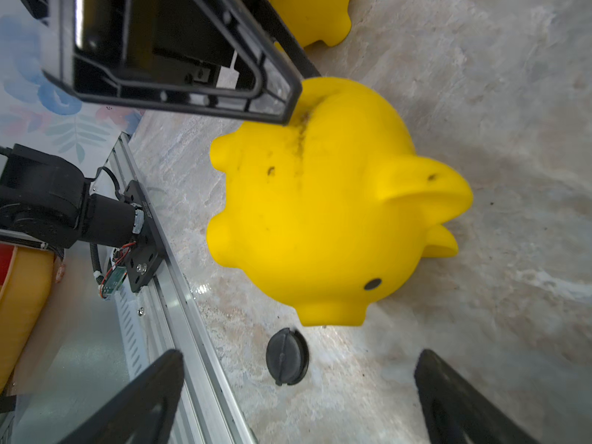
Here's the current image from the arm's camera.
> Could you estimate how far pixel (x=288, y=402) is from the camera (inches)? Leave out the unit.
6.9
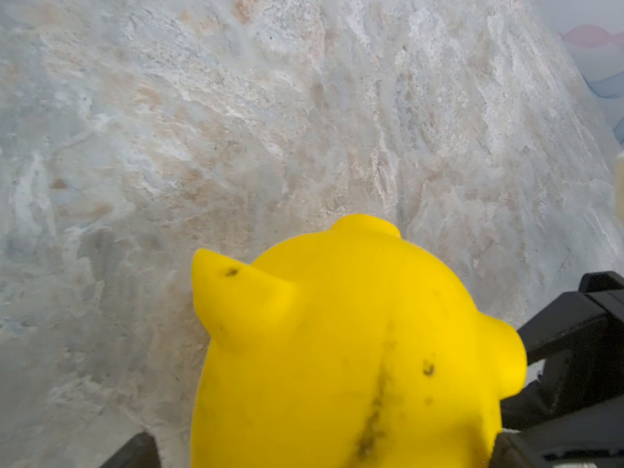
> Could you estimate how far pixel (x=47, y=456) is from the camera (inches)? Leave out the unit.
5.2
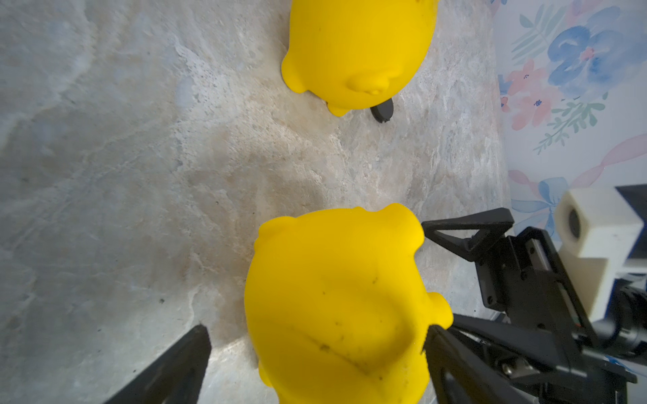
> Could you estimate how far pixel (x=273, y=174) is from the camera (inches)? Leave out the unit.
6.9
